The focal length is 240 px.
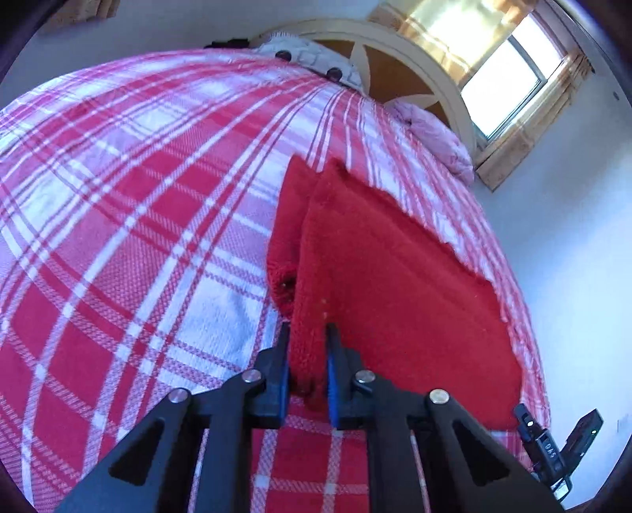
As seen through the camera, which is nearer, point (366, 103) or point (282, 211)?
point (282, 211)

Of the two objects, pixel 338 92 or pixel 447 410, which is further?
pixel 338 92

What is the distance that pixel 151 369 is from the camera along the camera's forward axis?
0.088m

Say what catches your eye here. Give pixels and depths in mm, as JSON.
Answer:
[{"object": "red knit sweater", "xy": [395, 284], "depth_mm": 187}]

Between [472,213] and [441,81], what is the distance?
104.8 centimetres

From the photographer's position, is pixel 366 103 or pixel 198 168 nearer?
pixel 198 168

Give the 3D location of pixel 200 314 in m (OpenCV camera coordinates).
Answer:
(-0.057, 0.024, 0.118)

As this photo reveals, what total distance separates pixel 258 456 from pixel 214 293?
91mm

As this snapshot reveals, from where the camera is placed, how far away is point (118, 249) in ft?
0.354

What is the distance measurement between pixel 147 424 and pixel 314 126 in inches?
15.60

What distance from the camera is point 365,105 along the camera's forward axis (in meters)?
0.826

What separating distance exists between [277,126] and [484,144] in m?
1.769

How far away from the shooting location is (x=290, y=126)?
298 mm

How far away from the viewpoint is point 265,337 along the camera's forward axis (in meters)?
0.130

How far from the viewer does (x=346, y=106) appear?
60.3 centimetres

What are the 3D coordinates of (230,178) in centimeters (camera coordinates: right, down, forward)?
(-6.7, -7.7, 18.8)

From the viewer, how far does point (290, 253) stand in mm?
154

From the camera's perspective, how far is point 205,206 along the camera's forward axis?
160 millimetres
